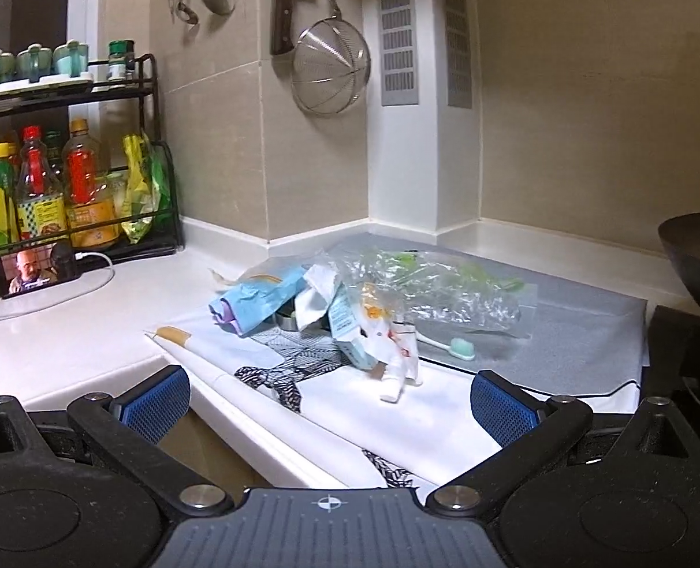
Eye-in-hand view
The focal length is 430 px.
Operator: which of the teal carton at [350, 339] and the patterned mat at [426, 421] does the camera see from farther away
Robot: It would be the teal carton.
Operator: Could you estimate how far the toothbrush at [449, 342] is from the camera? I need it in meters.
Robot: 0.389m or so.
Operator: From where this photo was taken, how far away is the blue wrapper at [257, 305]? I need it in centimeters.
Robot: The camera is 44.4cm from the blue wrapper at [257, 305].
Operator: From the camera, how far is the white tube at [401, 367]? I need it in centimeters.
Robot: Its depth is about 35.2cm.
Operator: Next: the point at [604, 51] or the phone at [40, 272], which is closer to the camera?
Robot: The point at [604, 51], it seems.
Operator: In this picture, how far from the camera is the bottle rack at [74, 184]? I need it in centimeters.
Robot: The bottle rack at [74, 184] sits about 67.1cm away.
